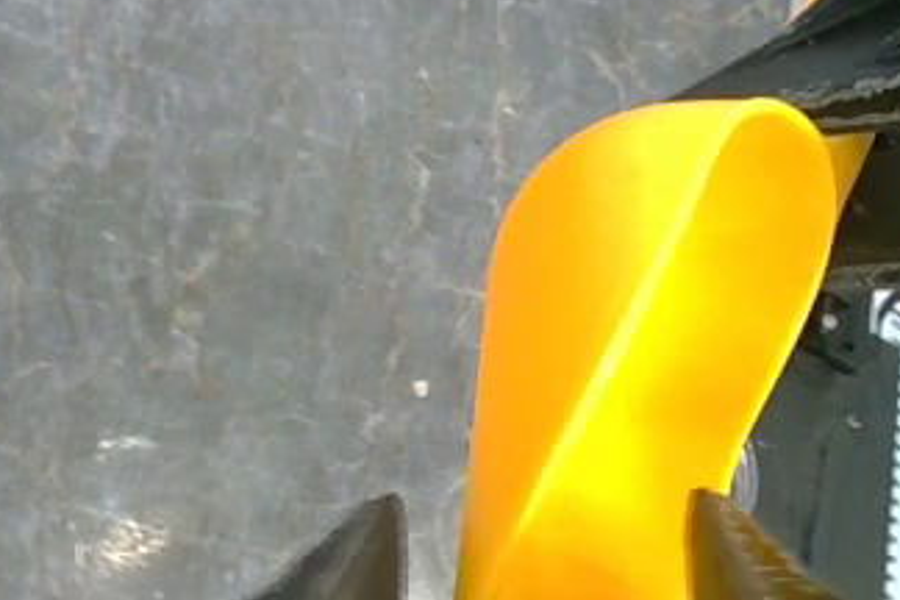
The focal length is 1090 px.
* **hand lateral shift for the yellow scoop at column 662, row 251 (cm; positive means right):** 1.4
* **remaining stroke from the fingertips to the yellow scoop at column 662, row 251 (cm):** 1.6
